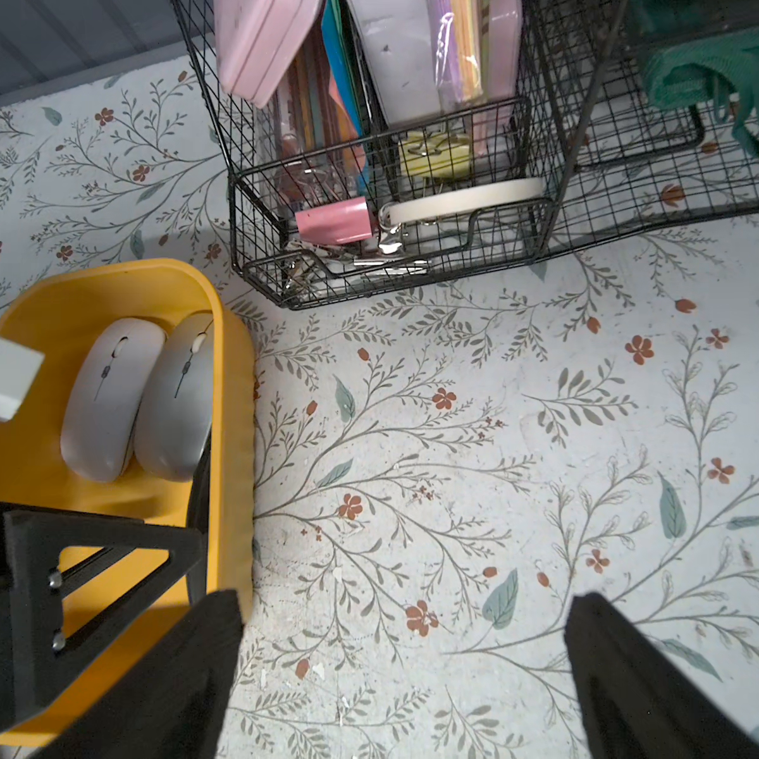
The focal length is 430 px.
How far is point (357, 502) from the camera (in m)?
0.284
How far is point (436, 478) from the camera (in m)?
0.279
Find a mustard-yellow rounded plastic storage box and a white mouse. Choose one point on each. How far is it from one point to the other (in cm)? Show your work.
Mustard-yellow rounded plastic storage box: pixel (69, 307), depth: about 29.4 cm
White mouse: pixel (111, 381), depth: about 29.5 cm
Offset across the image: about 5.5 cm
Depth offset = 29.5 - 29.4 = 0.1 cm
Total distance = sqrt(offset across the image^2 + depth offset^2) = sqrt(5.5^2 + 0.1^2) = 5.5 cm
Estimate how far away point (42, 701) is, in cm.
15.3
